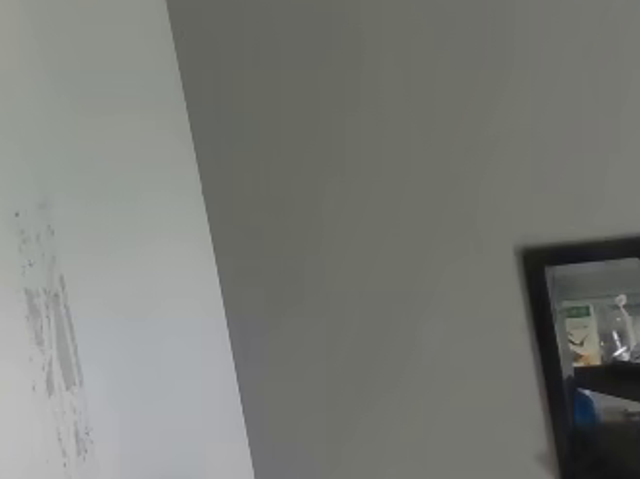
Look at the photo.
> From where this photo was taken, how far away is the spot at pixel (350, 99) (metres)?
Its depth is about 1.45 metres.
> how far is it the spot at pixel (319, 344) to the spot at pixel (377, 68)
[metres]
That's roughly 0.36 metres.
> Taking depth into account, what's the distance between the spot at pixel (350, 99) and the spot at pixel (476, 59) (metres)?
Estimated: 0.16 metres.
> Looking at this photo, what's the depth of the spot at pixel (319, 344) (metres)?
Maybe 1.51 metres.
